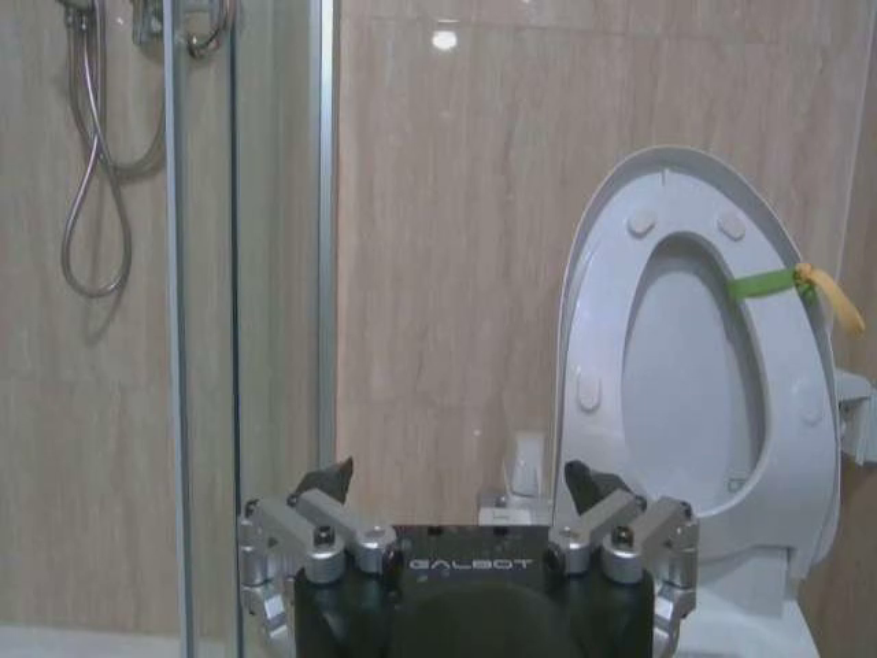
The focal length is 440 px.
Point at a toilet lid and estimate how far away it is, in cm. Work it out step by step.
Location: (695, 394)
Edge pixels: (558, 353), (832, 363)
Size in pixels = √((832 - 558)² + (363 - 353)²) = 274 px
Real size ≈ 38.0 cm
Depth = focal length × real size / size in pixels = 440 × 38.0 / 274 = 61.0 cm
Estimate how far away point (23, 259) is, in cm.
96.3
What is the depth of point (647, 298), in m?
0.684
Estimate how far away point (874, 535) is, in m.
0.853
